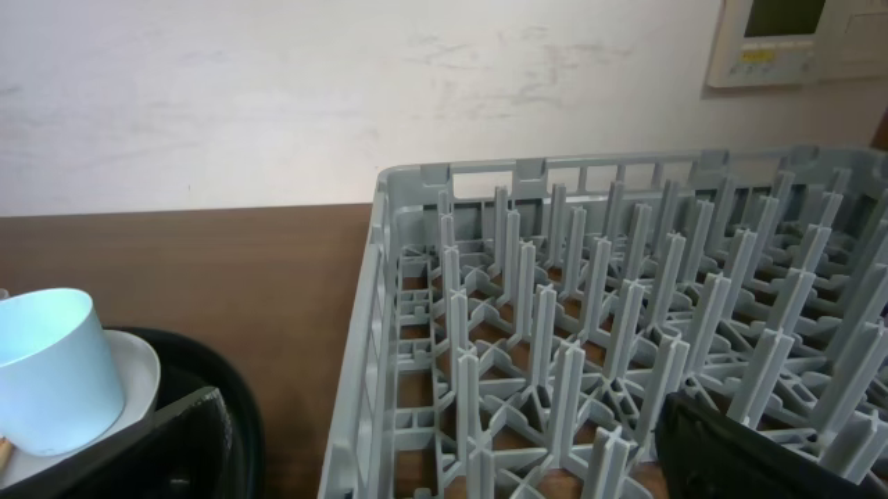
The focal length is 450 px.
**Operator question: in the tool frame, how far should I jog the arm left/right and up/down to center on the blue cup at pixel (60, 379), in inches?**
It's 8.5 inches left and 4.0 inches down in the gripper's frame.

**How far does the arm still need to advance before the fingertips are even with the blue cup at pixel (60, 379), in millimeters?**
125 millimeters from the fingertips.

